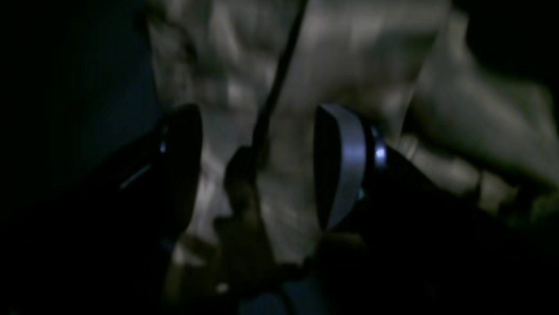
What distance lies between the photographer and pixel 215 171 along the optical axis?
21.0 cm

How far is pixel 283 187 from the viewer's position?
0.207 m

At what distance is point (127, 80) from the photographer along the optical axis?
237mm

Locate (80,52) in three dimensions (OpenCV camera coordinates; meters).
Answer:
(-0.166, -0.088, 0.233)

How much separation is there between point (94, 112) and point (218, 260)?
0.157 m

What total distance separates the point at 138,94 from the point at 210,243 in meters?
0.135

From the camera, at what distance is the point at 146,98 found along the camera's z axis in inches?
9.37

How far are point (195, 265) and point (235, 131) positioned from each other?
0.331 ft

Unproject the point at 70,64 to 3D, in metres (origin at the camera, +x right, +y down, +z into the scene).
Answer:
(-0.174, -0.077, 0.232)

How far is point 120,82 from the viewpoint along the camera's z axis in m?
0.237

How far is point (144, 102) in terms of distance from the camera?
0.237 meters

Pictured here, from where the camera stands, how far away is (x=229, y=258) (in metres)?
0.212

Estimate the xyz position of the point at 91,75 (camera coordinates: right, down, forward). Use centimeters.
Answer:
(-15.6, -6.8, 23.3)

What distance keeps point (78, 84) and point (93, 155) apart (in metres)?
0.061

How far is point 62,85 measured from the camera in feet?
0.756

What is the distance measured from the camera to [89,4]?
0.236 meters
